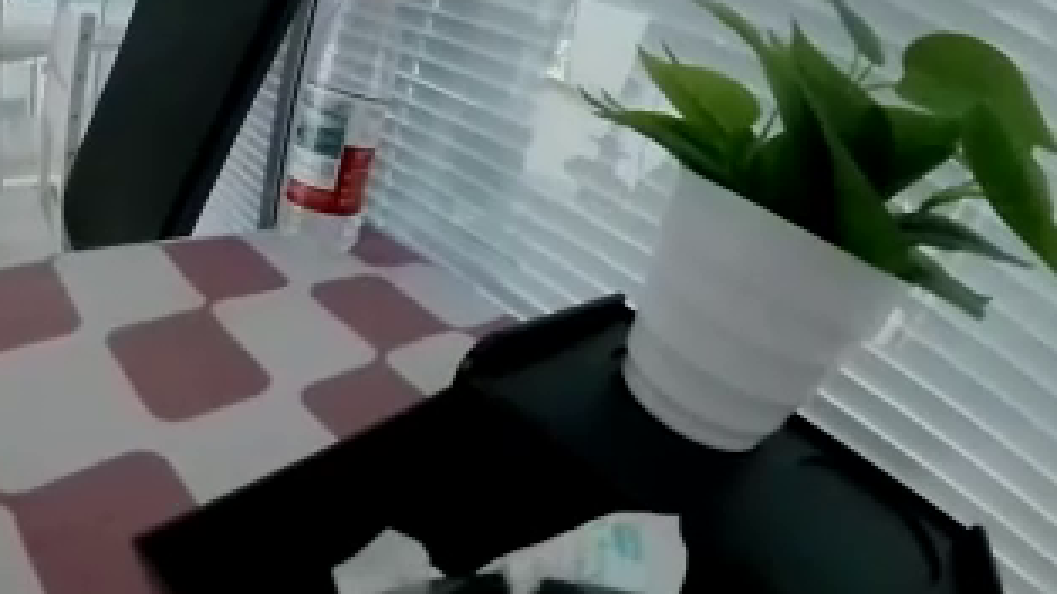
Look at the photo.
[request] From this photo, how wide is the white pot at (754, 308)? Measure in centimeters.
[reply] about 8.1 cm
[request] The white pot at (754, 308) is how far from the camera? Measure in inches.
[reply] about 6.8 in
